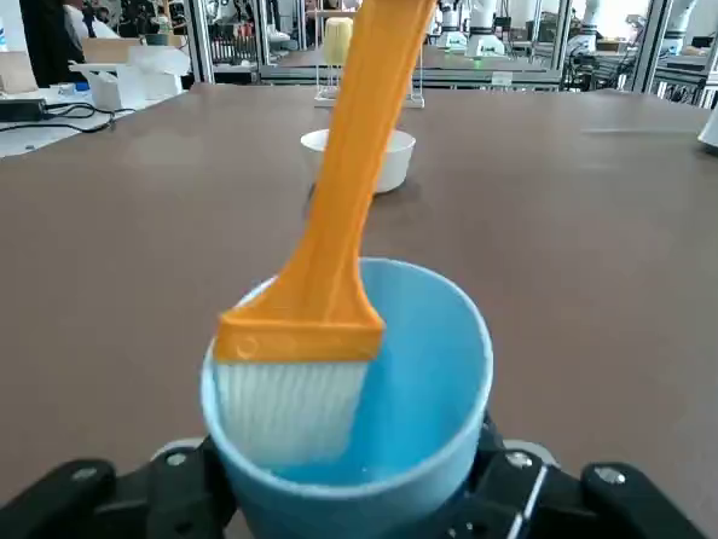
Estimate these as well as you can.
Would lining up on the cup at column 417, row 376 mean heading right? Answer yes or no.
yes

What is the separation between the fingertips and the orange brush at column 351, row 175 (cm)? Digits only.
8.7

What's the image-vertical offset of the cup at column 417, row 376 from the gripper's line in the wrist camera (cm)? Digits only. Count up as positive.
+1.5

